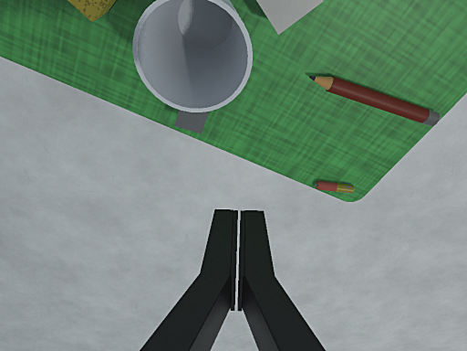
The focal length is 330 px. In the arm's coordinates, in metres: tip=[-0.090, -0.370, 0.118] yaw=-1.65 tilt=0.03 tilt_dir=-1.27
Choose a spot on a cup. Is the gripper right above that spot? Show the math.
Cup: pixel (192, 53)
Going straight down, the gripper lands at: (238, 64)
Error right in the picture ≈ -0.038 m
Error up in the picture ≈ -0.010 m, after correcting for the viewing angle (in raw pixels, the point is above the landing spot)
Picture right, in the arm's axes = (cos(yaw), sin(yaw)) = (cos(-1.65), sin(-1.65)) = (-0.079, -0.997)
Picture up, in the arm's axes = (-sin(yaw), cos(yaw)) = (0.997, -0.079)
Move = error right × picture right + error up × picture up = -0.038 × (-0.079, -0.997) + (-0.010) × (0.997, -0.079) = (-0.007, 0.039) m
Goal = tip + move = (-0.090, -0.370) + (-0.007, 0.039) = (-0.097, -0.331) m
Distance to move = √((-0.007)² + 0.039²) = 0.040 m
Lined up (within 0.02 m)? 0.040 ≥ 0.02, so no
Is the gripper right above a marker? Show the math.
Marker: pixel (378, 100)
Going straight down, the gripper lands at: (238, 64)
Error right in the picture ≈ 0.135 m
Error up in the picture ≈ -0.053 m
Picture right, in the arm's axes = (cos(yaw), sin(yaw)) = (cos(-1.65), sin(-1.65)) = (-0.079, -0.997)
Picture up, in the arm's axes = (-sin(yaw), cos(yaw)) = (0.997, -0.079)
Move = error right × picture right + error up × picture up = 0.135 × (-0.079, -0.997) + (-0.053) × (0.997, -0.079) = (-0.064, -0.130) m
Goal = tip + move = (-0.090, -0.370) + (-0.064, -0.130) = (-0.154, -0.500) m
Distance to move = √((-0.064)² + (-0.130)²) = 0.145 m
Lined up (within 0.02 m)? 0.145 ≥ 0.02, so no
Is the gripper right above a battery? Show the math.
Battery: pixel (334, 186)
Going straight down, the gripper lands at: (238, 64)
Error right in the picture ≈ 0.116 m
Error up in the picture ≈ -0.164 m
Picture right, in the arm's axes = (cos(yaw), sin(yaw)) = (cos(-1.65), sin(-1.65)) = (-0.079, -0.997)
Picture up, in the arm's axes = (-sin(yaw), cos(yaw)) = (0.997, -0.079)
Move = error right × picture right + error up × picture up = 0.116 × (-0.079, -0.997) + (-0.164) × (0.997, -0.079) = (-0.173, -0.103) m
Goal = tip + move = (-0.090, -0.370) + (-0.173, -0.103) = (-0.263, -0.473) m
Distance to move = √((-0.173)² + (-0.103)²) = 0.201 m
Lined up (within 0.02 m)? 0.201 ≥ 0.02, so no
